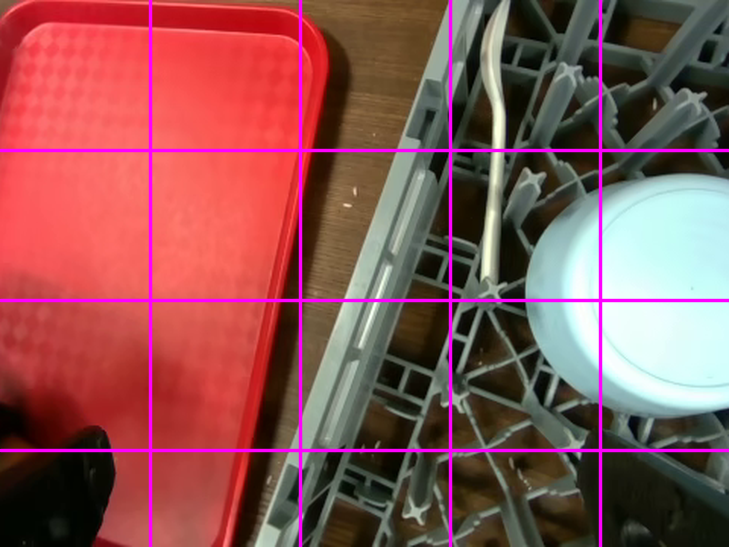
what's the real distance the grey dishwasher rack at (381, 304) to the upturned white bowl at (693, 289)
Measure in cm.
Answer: 13.7
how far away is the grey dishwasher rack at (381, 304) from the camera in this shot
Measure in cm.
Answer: 25.9
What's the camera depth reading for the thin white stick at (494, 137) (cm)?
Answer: 26.9
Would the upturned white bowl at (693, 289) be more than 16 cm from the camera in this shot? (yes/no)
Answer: yes
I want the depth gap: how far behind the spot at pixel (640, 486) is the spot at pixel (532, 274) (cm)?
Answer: 17.3
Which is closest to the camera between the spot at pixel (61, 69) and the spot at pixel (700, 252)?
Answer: spot at pixel (700, 252)
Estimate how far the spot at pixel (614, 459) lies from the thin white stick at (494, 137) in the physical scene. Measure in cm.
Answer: 21.3
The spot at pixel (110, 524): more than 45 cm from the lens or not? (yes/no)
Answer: no
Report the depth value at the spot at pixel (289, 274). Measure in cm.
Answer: 33.4
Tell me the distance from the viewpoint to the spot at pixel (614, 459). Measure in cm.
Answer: 8.6
